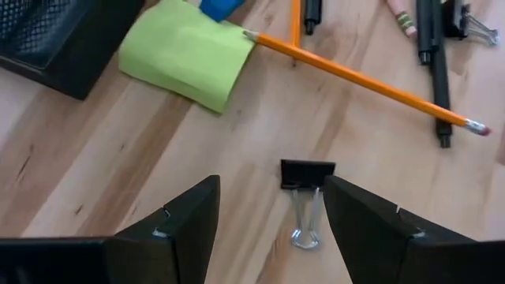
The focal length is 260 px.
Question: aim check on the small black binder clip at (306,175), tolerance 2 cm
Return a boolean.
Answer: False

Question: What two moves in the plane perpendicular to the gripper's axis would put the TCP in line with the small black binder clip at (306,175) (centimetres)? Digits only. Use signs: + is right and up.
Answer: 2.4, -2.1

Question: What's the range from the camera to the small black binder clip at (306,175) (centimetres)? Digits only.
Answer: 16.7

